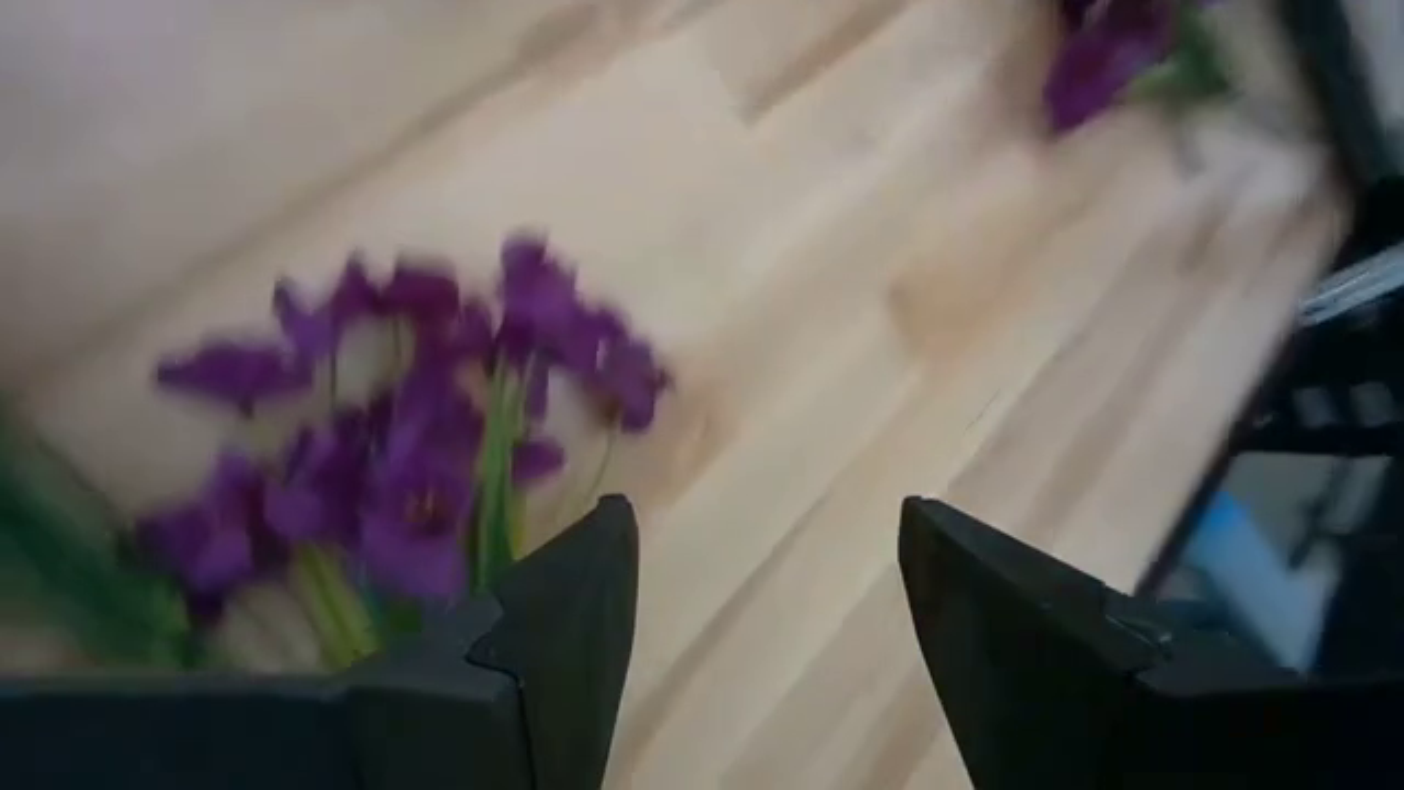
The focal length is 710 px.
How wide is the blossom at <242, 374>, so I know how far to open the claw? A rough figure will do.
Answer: The physical width of the blossom at <242, 374> comes out to 17 millimeters.
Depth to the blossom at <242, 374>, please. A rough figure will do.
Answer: In camera coordinates, the blossom at <242, 374> has a depth of 185 millimeters.
